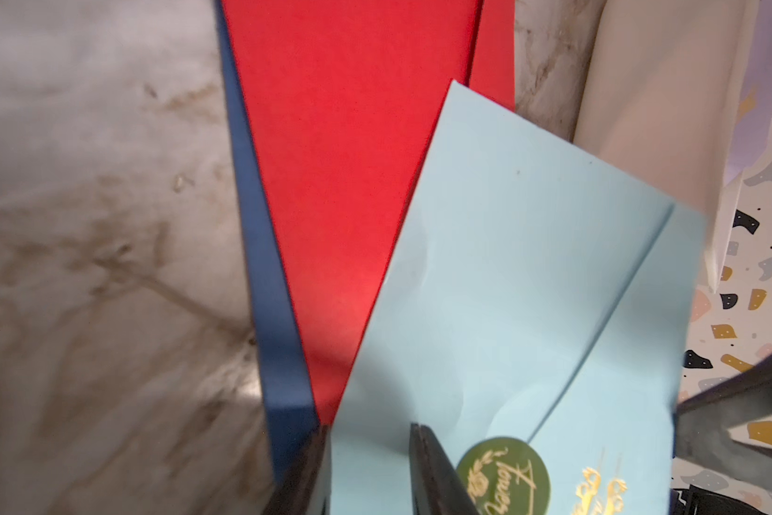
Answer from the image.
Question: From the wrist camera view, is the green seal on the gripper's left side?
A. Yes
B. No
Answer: B

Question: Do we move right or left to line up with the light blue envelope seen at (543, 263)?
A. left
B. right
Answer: B

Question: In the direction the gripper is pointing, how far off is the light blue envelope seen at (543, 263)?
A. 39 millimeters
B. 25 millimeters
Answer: B

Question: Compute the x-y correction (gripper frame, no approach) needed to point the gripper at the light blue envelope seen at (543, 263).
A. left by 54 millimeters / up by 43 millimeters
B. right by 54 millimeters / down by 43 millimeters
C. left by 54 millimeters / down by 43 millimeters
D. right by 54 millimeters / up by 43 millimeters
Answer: D

